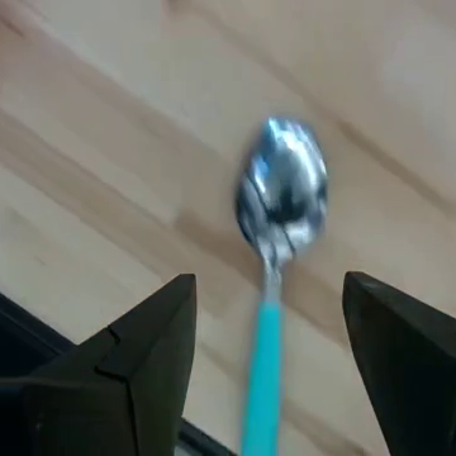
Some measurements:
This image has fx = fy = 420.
Right now, the teal-handled metal spoon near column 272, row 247 is 78 mm from the gripper tips.
